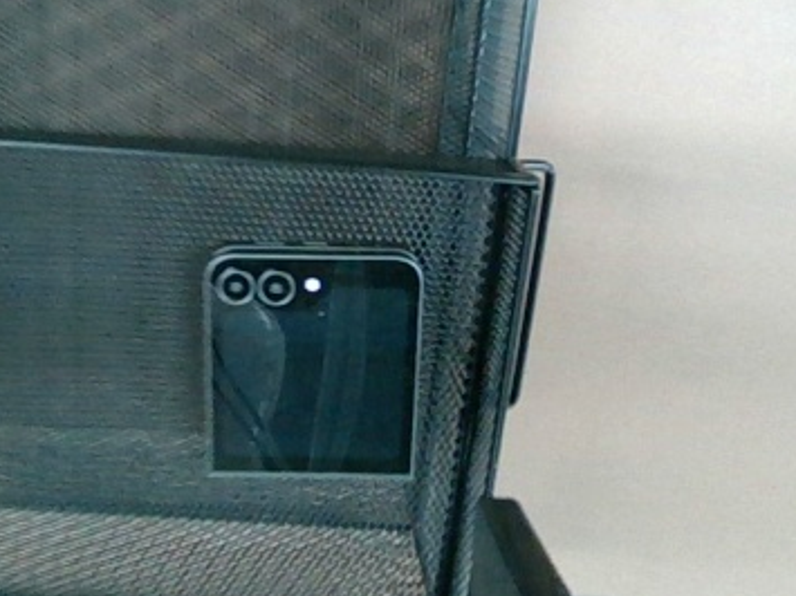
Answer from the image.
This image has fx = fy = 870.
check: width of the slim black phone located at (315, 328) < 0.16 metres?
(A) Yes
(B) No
A

